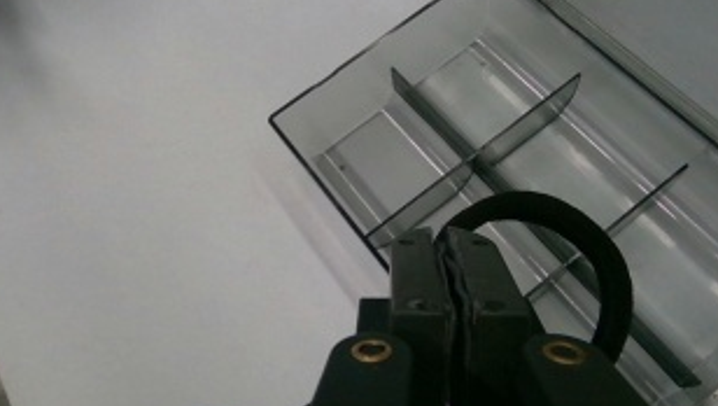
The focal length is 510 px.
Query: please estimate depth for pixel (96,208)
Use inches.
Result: 10.7 inches
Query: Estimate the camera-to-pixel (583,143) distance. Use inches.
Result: 9.0 inches
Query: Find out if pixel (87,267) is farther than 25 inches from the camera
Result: No
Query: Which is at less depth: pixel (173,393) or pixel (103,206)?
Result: Pixel (173,393)
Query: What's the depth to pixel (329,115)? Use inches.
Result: 9.3 inches
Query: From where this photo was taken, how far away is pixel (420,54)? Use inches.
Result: 9.5 inches
